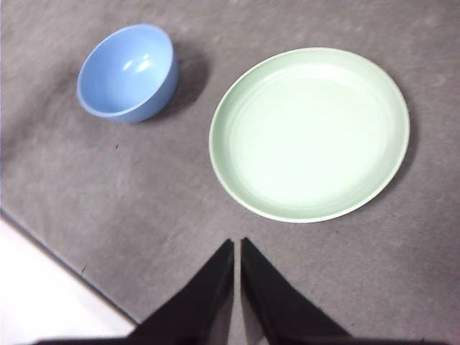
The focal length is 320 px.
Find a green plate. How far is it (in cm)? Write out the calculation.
Position in the image: (309, 132)
Opposite edges: (209, 135), (408, 135)
Size in pixels = 408 - 209 = 199 px
Actual size: about 20.2 cm
Depth = focal length * actual size / size in pixels = 320 * 20.2 / 199 = 32.5 cm
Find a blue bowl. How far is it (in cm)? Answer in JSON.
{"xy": [128, 77], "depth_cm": 46.1}
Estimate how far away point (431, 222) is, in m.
0.29
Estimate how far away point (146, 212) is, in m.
0.38
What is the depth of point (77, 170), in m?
0.44
